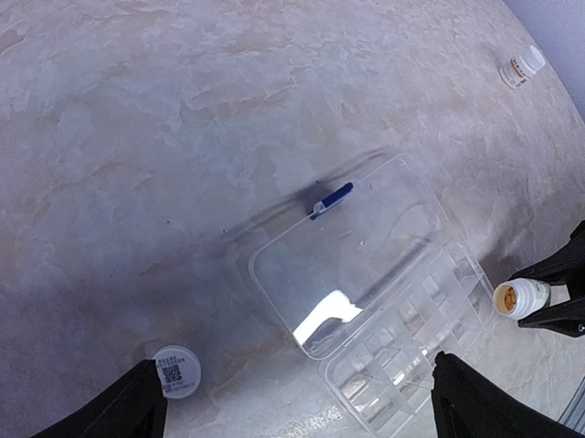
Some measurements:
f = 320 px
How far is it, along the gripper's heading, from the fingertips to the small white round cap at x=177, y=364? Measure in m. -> 0.029 m
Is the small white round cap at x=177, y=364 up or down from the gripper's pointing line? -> down
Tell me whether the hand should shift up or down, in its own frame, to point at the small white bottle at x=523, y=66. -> up
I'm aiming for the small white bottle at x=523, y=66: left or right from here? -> right
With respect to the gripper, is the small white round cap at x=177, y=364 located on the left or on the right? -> left
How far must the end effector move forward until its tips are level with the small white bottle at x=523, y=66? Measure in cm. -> 27.1 cm
